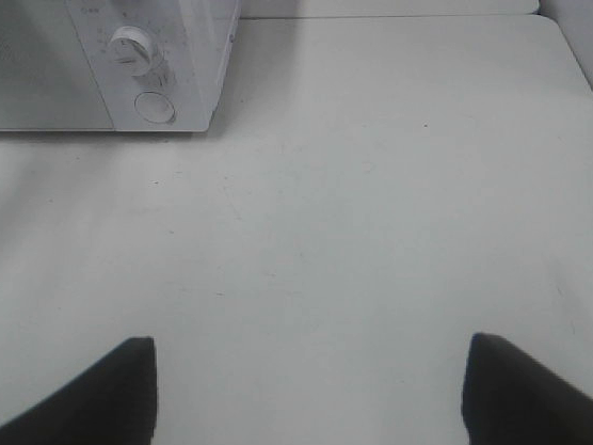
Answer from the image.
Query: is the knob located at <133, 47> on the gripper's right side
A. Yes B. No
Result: B. No
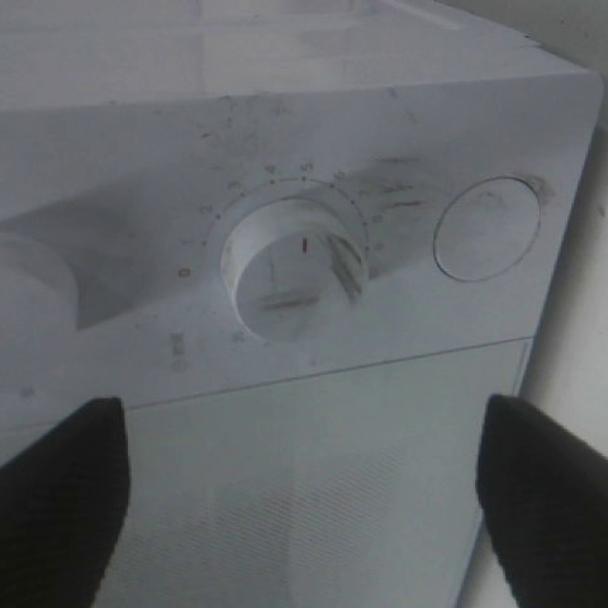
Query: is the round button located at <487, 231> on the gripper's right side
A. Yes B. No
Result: A. Yes
